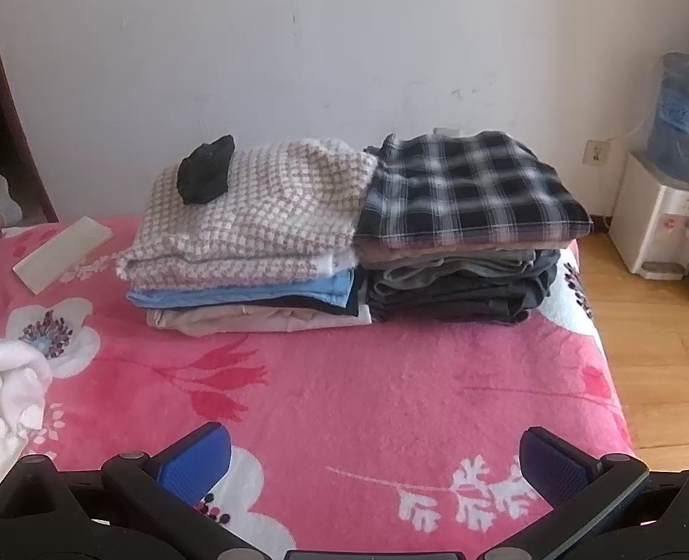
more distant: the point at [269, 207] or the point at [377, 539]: The point at [269, 207]
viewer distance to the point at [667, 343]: 101 centimeters
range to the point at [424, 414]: 43 centimeters
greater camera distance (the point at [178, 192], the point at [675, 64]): The point at [675, 64]
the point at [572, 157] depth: 126 centimeters
